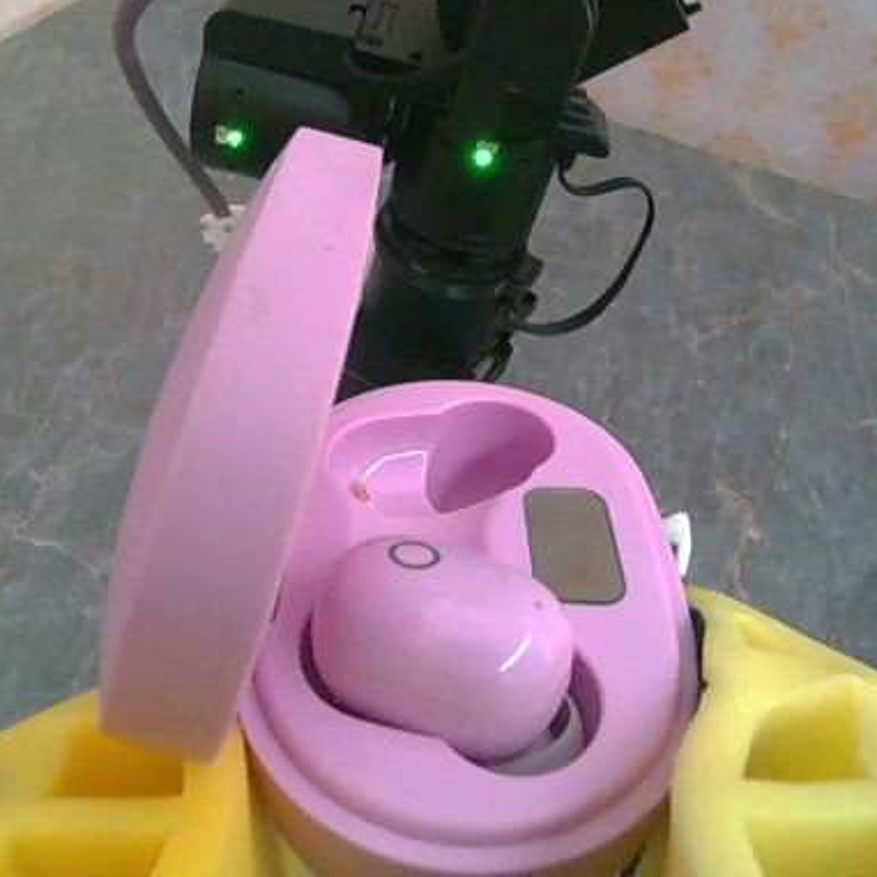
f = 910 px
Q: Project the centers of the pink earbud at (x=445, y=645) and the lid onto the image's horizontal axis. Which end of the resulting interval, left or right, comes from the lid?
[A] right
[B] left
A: [B]
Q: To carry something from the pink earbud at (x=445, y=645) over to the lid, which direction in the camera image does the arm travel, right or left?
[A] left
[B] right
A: [A]
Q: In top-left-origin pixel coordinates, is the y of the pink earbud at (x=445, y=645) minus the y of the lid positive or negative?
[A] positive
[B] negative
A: [A]
